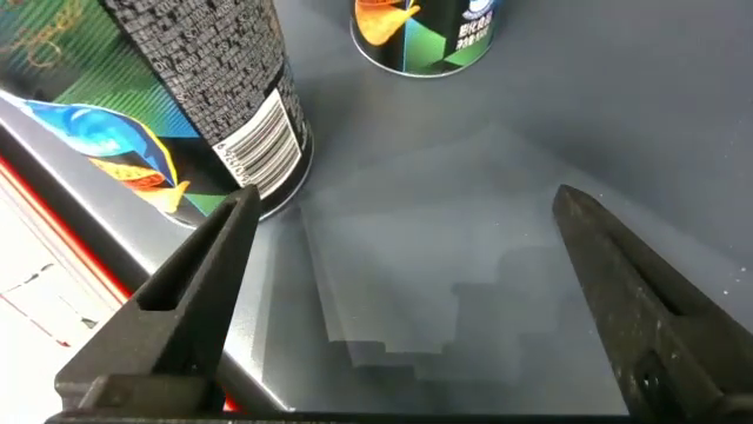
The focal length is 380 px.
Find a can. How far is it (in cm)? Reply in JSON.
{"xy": [421, 37], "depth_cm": 14.8}
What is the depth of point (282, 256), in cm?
13.4
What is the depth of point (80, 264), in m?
0.141
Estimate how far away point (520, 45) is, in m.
0.174
